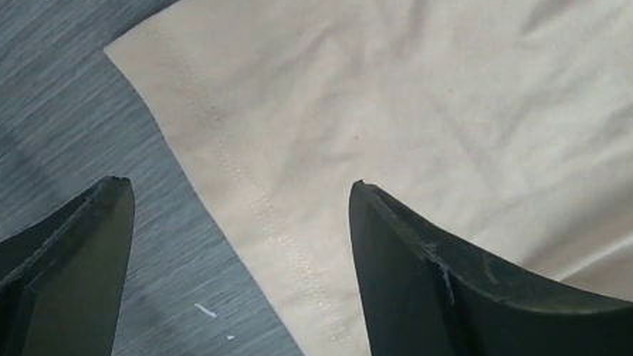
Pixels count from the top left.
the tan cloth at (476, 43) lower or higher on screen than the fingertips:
higher
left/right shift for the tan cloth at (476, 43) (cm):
right 8
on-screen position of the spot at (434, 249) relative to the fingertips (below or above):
below
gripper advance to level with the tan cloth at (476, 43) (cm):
7
